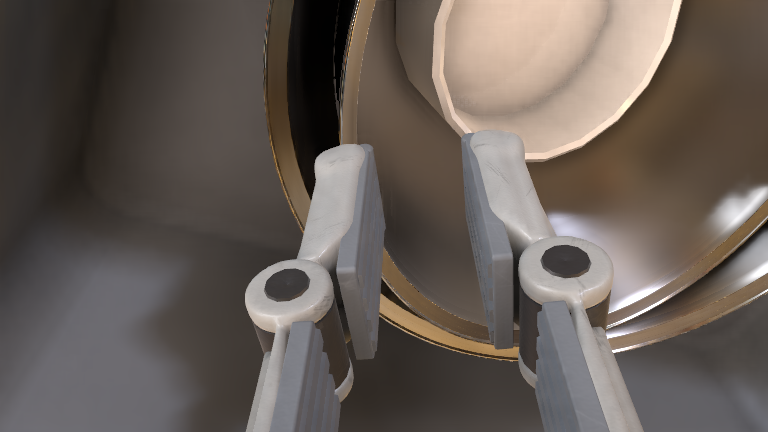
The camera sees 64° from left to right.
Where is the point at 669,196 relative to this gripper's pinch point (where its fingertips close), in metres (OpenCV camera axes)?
(0.108, -0.009, 0.117)

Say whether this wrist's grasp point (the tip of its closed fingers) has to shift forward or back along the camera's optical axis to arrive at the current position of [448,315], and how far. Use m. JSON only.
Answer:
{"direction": "forward", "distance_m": 0.057}

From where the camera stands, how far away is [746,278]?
0.768 feet

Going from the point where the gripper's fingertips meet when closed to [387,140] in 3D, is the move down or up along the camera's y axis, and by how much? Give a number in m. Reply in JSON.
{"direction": "up", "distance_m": 0.029}

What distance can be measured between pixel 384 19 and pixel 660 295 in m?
0.146

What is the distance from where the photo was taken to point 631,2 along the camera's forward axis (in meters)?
0.238

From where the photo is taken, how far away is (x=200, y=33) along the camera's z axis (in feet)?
0.804

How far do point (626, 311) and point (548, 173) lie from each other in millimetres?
68

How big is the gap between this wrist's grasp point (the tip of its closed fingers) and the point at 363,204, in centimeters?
1.9

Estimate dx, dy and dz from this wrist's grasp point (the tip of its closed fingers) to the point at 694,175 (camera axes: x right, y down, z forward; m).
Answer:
(0.117, -0.017, 0.115)

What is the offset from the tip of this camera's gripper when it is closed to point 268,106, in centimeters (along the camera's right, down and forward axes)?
(-3.8, -2.8, 2.0)

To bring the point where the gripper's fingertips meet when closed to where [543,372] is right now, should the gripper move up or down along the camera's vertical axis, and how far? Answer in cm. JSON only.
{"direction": "down", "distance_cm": 2.4}

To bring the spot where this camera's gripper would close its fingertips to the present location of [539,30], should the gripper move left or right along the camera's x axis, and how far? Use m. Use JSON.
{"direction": "right", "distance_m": 0.053}

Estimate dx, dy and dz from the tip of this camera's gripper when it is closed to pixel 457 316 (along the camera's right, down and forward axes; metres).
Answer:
(0.015, 0.031, 0.060)

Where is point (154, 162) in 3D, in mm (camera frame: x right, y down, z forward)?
(-102, -24, 273)

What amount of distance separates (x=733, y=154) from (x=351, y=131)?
0.176m

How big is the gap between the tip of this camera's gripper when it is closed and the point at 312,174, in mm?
58

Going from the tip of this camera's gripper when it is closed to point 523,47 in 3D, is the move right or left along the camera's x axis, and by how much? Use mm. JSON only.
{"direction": "right", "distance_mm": 47}

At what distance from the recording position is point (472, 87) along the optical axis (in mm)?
246

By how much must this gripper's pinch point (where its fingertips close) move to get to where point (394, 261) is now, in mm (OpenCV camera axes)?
(-6, 12, 39)
